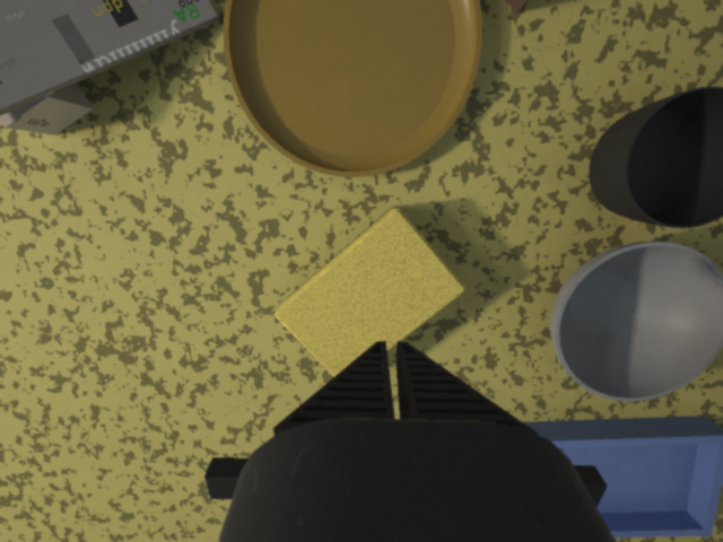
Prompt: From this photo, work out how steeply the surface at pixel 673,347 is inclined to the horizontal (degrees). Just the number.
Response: 57

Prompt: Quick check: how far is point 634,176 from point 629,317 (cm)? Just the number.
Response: 10.0

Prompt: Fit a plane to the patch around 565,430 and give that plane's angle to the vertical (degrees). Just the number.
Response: 0

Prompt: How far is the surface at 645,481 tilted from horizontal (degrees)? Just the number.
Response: 0

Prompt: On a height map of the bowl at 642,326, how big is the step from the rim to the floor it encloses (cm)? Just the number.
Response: 3.9

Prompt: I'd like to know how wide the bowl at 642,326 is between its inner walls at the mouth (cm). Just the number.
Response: 10.0

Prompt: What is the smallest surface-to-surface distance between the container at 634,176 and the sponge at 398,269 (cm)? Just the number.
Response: 10.4

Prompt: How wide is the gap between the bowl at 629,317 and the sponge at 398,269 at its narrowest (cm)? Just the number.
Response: 5.6

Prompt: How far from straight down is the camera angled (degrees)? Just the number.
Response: 14

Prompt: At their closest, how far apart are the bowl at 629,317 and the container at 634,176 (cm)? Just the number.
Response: 0.8

